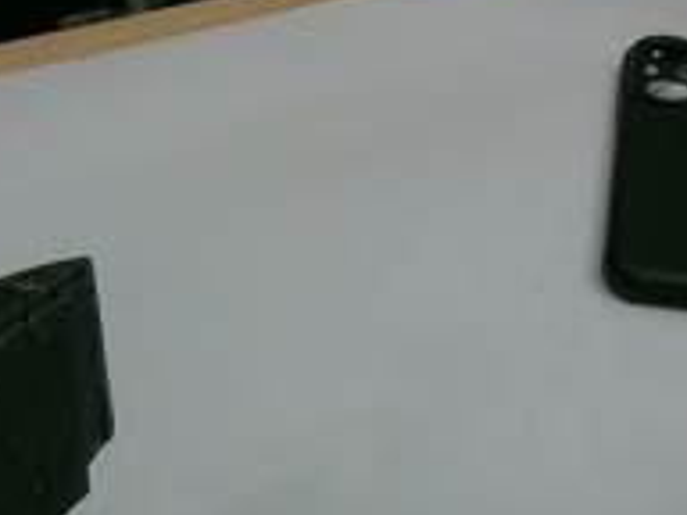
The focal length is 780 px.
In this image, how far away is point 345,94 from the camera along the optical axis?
334 mm

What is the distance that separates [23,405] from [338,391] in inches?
5.23

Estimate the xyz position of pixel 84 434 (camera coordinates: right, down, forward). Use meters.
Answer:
(-0.028, 0.019, 0.086)

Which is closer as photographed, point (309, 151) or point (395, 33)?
point (309, 151)

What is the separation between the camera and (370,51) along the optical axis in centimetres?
36.6

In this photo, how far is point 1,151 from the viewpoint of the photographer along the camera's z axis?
0.32 metres

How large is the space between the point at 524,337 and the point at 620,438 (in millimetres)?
40

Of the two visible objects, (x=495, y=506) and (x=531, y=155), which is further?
(x=531, y=155)

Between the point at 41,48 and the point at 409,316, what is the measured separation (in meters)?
0.33

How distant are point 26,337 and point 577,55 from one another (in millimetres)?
318

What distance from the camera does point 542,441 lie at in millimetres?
185

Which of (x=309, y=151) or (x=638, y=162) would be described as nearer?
(x=638, y=162)

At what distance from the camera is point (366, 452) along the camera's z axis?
0.618ft

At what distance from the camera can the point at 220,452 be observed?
0.19 meters

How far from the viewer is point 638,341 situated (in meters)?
0.21

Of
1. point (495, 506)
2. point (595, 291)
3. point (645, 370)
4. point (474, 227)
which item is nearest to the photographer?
point (495, 506)

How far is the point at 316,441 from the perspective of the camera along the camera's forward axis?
0.19m

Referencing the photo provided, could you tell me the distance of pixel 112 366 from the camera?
0.22m

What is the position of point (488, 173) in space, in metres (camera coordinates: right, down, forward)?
(0.053, -0.030, 0.277)

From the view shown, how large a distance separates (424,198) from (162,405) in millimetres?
114

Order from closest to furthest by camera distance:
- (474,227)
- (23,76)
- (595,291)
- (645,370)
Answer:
(645,370) < (595,291) < (474,227) < (23,76)

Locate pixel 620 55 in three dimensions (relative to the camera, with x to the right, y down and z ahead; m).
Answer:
(0.126, -0.092, 0.343)

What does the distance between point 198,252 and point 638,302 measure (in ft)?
0.46
